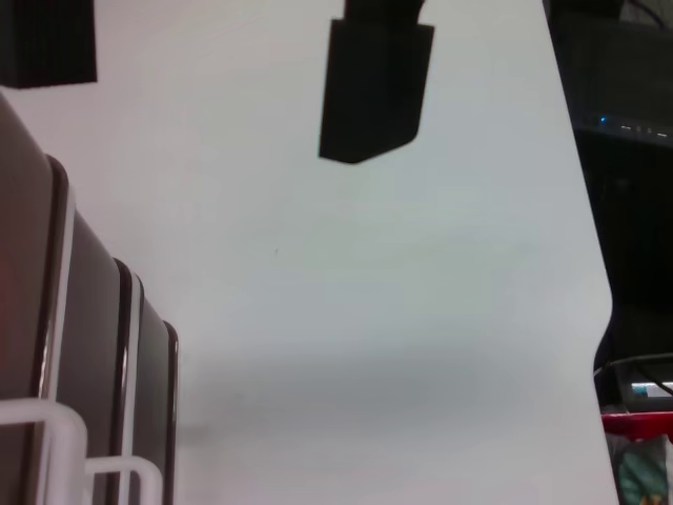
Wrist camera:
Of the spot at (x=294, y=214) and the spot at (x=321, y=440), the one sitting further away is the spot at (x=294, y=214).
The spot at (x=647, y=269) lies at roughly 1055 mm from the camera.
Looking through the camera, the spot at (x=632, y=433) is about 840 mm away.
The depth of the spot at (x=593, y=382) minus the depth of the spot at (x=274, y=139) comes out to -79 mm.
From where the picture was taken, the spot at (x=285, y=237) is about 463 mm away.
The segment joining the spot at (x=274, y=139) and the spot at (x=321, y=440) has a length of 230 mm.
